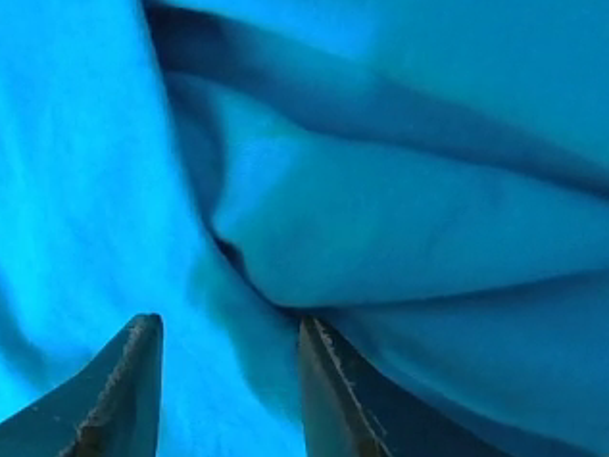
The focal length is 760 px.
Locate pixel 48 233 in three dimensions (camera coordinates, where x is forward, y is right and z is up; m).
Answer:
(0.167, -0.058, -0.001)

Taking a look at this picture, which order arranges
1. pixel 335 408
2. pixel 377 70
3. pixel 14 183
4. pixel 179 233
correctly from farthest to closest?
pixel 14 183 → pixel 179 233 → pixel 377 70 → pixel 335 408

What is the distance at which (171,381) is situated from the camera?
0.170 metres

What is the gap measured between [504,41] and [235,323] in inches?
2.90

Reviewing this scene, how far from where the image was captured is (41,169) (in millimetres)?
163

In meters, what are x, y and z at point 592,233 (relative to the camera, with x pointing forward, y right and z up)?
(0.117, 0.043, -0.001)

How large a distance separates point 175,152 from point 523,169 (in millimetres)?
62

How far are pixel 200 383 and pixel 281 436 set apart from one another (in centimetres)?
2.1

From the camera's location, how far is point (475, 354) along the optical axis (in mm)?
135

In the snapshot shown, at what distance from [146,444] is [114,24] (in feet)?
0.257

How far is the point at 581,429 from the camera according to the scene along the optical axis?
0.421ft

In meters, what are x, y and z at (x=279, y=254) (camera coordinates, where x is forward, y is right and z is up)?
(0.138, -0.005, -0.005)

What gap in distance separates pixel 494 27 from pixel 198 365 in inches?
3.60

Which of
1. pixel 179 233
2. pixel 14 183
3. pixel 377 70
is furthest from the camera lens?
pixel 14 183

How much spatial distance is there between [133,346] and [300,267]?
0.034 metres

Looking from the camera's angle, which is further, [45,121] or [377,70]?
[45,121]

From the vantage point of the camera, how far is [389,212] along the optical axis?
0.127 meters

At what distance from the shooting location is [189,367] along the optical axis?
164 mm

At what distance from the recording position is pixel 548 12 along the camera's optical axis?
11.2cm

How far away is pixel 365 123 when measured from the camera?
0.440 ft

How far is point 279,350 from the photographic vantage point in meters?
0.152

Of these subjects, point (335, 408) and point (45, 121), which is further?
point (45, 121)

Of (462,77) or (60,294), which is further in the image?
(60,294)
